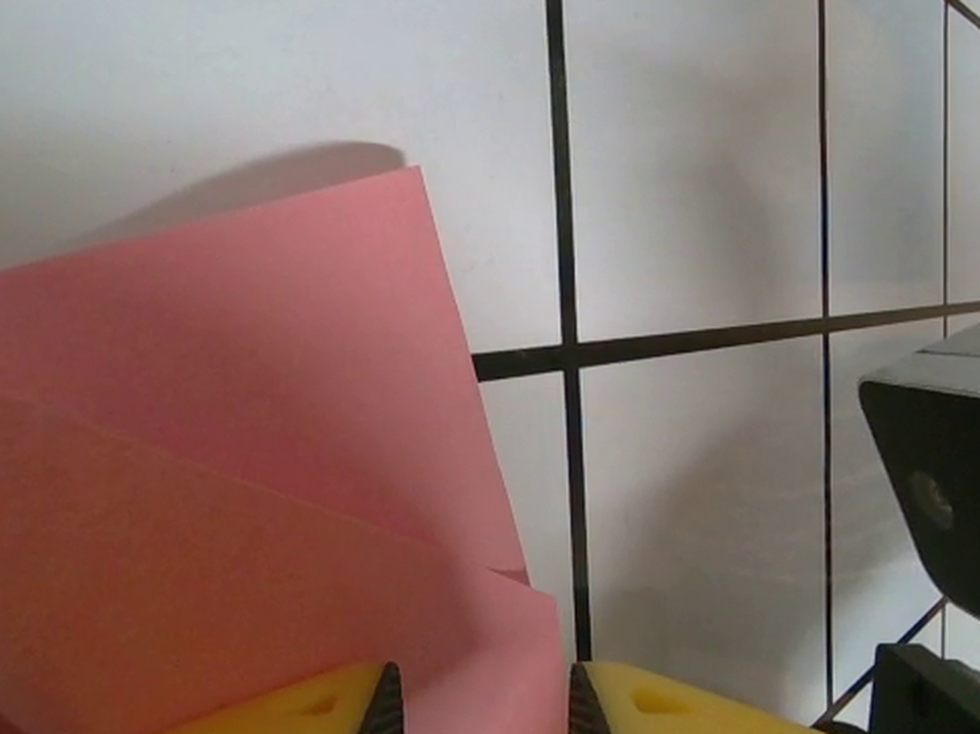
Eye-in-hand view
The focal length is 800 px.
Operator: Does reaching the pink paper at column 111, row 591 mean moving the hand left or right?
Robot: My answer: left.
